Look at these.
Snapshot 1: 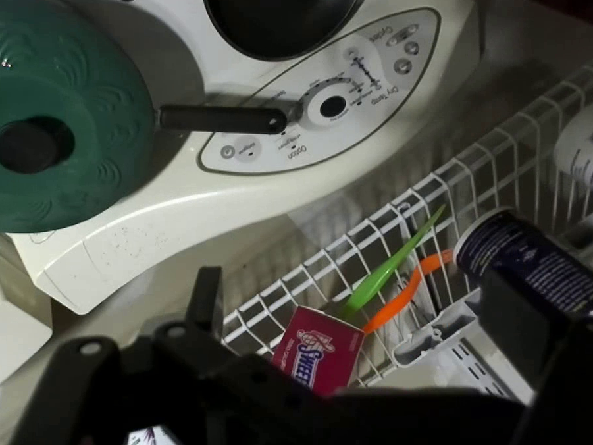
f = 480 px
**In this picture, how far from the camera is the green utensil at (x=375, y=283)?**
47.4 centimeters

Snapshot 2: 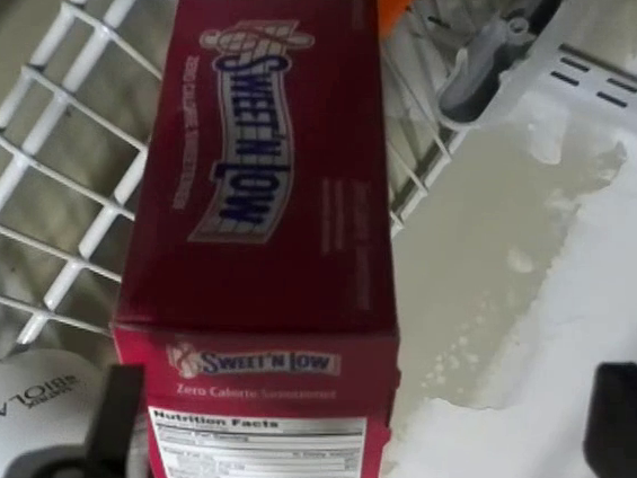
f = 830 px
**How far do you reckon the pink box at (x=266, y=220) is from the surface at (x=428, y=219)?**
35.7 centimeters

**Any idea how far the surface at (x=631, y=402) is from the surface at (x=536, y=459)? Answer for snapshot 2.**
37.1 centimeters

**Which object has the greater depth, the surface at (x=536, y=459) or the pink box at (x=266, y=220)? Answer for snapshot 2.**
The surface at (x=536, y=459)

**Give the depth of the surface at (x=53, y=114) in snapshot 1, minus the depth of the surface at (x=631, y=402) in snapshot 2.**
26.2 centimeters

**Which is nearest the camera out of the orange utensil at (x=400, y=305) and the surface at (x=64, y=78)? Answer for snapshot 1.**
The surface at (x=64, y=78)

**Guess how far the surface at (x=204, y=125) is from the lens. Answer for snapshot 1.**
50.1 centimeters

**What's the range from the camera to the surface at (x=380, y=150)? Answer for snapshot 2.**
22.2 centimeters

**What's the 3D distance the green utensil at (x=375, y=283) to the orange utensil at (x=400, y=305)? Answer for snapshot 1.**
6.8 centimeters

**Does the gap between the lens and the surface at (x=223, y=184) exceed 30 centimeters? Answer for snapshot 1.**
Yep

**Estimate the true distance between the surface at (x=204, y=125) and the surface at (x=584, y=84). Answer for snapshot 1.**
36.2 centimeters

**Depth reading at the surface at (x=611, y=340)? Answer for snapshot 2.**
50.2 centimeters

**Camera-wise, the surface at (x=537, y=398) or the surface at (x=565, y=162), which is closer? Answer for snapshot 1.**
The surface at (x=537, y=398)

